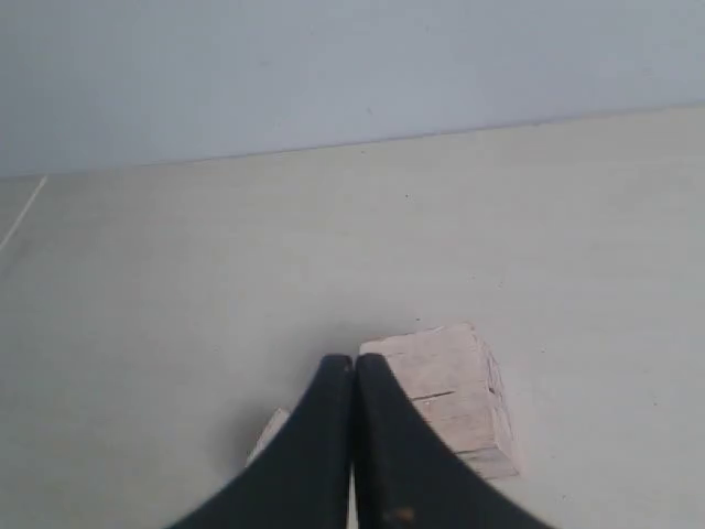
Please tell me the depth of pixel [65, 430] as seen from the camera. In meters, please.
It's roughly 0.548 meters from the lens.
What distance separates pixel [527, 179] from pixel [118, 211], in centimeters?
It comes to 51.9 centimeters.
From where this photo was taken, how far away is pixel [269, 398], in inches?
Its depth is about 18.6 inches.
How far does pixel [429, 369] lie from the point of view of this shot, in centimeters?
The depth is 35.1 centimeters.
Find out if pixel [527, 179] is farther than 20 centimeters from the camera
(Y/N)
Y
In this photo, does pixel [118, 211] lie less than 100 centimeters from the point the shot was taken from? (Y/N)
Y
